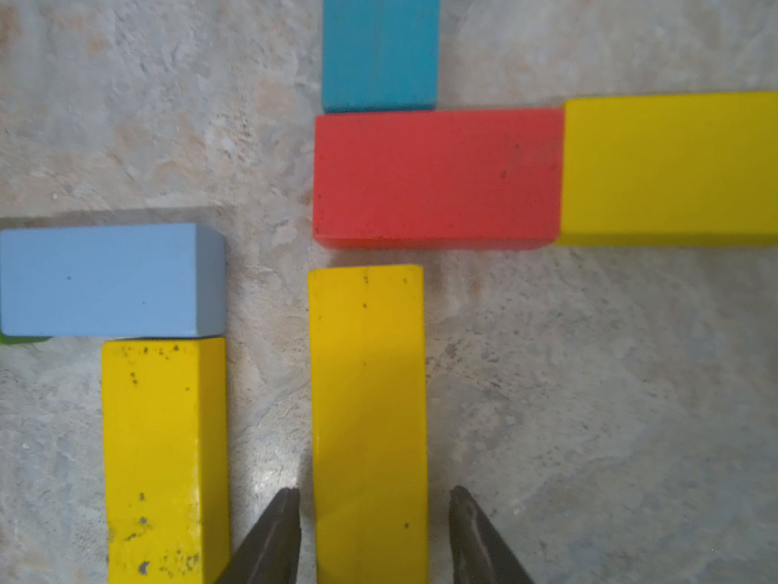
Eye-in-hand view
* **viewer distance to the red half-length block:** 8.3 cm
* **sideways alignment to the red half-length block:** right: 1.5 cm
